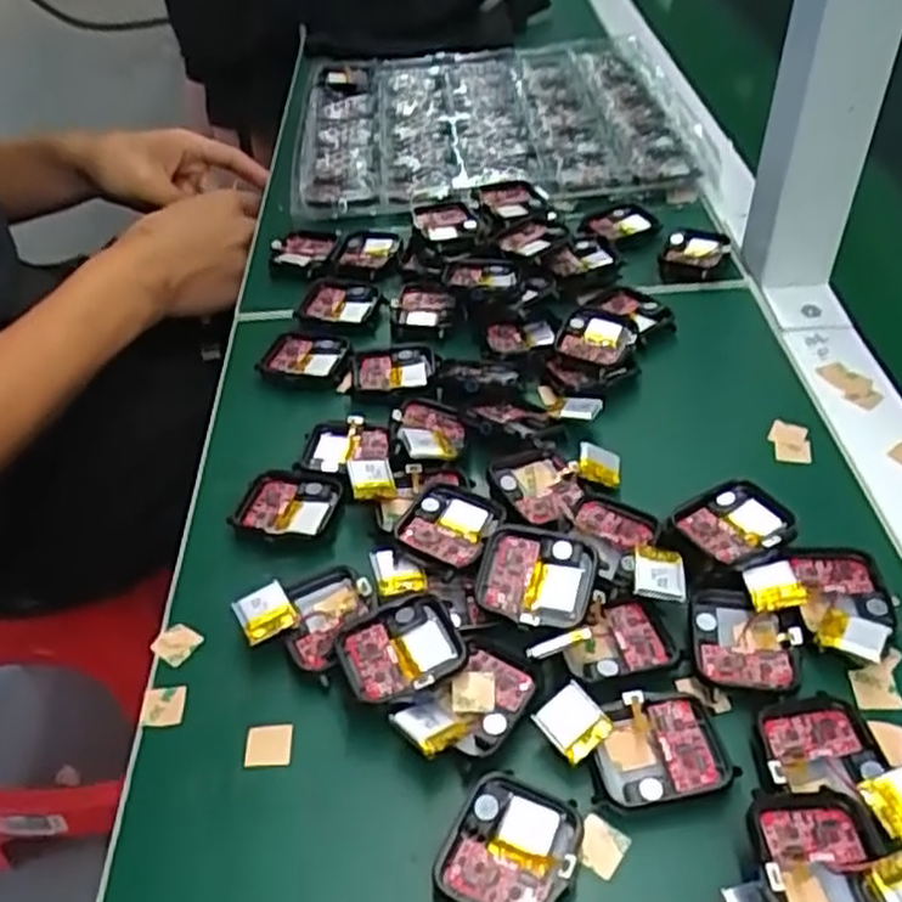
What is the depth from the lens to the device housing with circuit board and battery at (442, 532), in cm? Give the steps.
Edge pixels: (408, 510), (481, 555)
Real size across the view ≈ 3.5 cm
Size in the image = √((481 - 408)² + (555 - 510)²) = 86 px
Focal length ≈ 870 px
Distance from the camera = focal length × real size / size in the image = 870 × 3.5 / 86 = 35.4 cm
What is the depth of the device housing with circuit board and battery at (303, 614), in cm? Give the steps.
Edge pixels: (232, 604), (374, 604)
Real size across the view ≈ 5.5 cm
Size in the image = 374 - 232 = 142 px
Distance from the camera = focal length × real size / size in the image = 870 × 5.5 / 142 = 33.7 cm
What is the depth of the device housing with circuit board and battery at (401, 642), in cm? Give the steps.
Edge pixels: (346, 679), (452, 621)
Real size across the view ≈ 4.4 cm
Size in the image = √((452 - 346)² + (679 - 621)²) = 121 px
Distance from the camera = focal length × real size / size in the image = 870 × 4.4 / 121 = 31.6 cm
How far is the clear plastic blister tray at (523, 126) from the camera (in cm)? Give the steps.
Edge pixels: (293, 169), (700, 131)
Real size across the view ≈ 30.9 cm
Size in the image = √((700 - 293)² + (169 - 131)²) = 409 px
Distance from the camera = focal length × real size / size in the image = 870 × 30.9 / 409 = 65.7 cm
